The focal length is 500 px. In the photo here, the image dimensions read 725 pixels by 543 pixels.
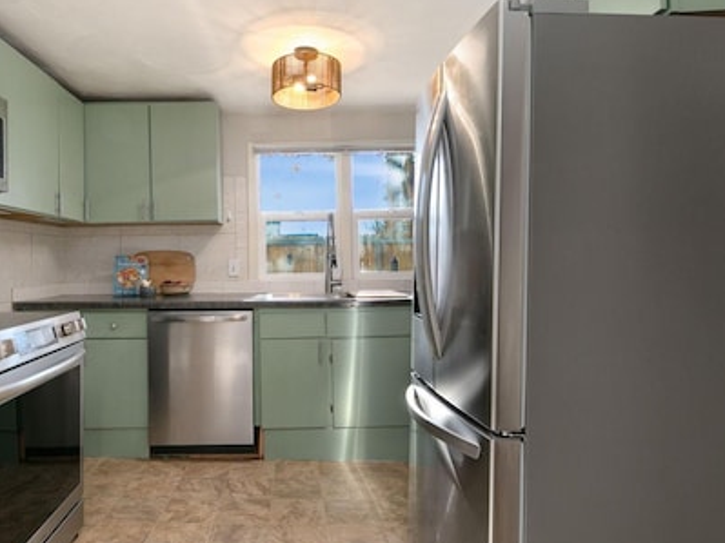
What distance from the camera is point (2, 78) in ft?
6.35

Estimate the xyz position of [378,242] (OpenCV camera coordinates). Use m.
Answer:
(0.09, -0.21, 3.63)

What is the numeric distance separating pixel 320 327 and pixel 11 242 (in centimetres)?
183

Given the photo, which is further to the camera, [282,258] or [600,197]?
[282,258]

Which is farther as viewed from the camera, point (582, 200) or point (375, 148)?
point (375, 148)

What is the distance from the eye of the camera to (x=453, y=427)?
1.31m

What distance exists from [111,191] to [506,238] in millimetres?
2628

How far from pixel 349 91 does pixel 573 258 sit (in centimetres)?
231

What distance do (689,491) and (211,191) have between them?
2.66 metres

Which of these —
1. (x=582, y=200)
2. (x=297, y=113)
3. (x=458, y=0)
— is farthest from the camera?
(x=297, y=113)

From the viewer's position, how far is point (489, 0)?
83.3 inches

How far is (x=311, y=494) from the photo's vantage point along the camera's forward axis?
2470 mm

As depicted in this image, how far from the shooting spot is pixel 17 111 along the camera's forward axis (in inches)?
82.0

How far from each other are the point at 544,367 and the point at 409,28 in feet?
5.77

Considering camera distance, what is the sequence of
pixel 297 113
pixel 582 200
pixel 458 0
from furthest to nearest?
pixel 297 113 > pixel 458 0 > pixel 582 200

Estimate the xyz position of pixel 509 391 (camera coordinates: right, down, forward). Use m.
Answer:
(0.31, 0.26, 1.16)

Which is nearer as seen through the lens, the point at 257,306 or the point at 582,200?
the point at 582,200

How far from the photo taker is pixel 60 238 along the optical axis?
3.13m

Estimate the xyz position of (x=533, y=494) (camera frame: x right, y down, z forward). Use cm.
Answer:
(36, 49, 119)

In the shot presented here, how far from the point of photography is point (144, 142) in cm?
295

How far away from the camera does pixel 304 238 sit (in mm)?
3549

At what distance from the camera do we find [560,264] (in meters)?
1.17

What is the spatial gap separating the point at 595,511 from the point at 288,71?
1960 millimetres
